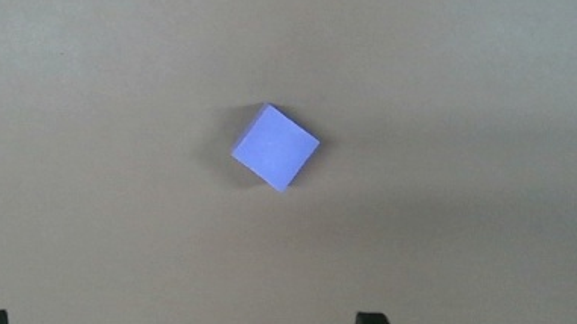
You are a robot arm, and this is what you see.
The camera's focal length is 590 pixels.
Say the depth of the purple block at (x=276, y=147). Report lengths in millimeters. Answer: 551 millimeters
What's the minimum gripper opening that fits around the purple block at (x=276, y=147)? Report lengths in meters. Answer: 0.06 meters
